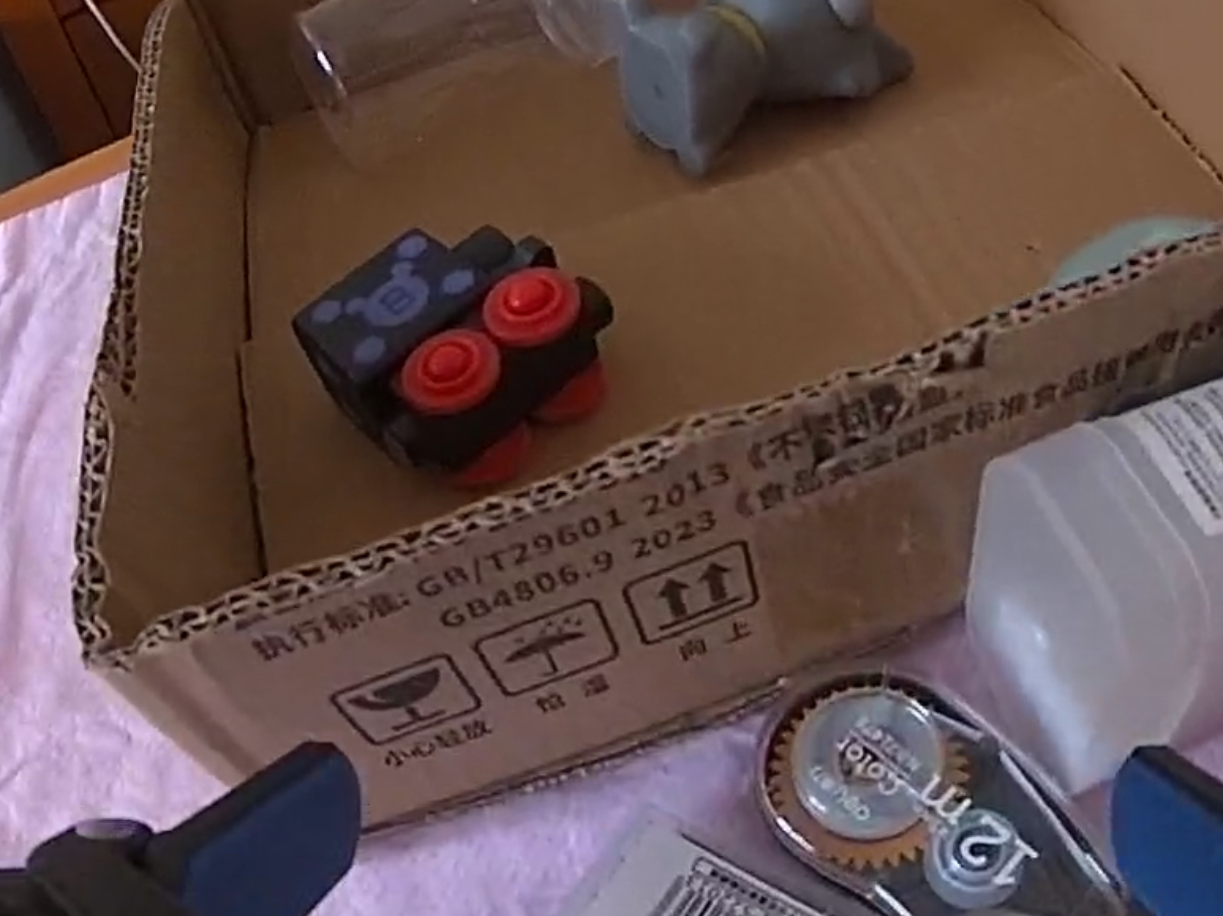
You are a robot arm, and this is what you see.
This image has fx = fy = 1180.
**Pushing the smooth grey toy animal away from the black toy car: left or right, camera view?
[A] left
[B] right**
B

**Which would use up less space in a suitcase: the corrugated cardboard box at <593, 602> or the black toy car?
[A] the black toy car
[B] the corrugated cardboard box**
A

**Printed on a clear overhead transparency and flipped over, which side of the smooth grey toy animal would the black toy car show up on, left or right?
[A] left
[B] right**
B

**When handing tools across in bottom-to-top image order, which of the black toy car or the smooth grey toy animal passes over last?
[A] the smooth grey toy animal
[B] the black toy car**
A

**If the photo were a map with north at the top, would the black toy car be north of the smooth grey toy animal?
[A] no
[B] yes**
A

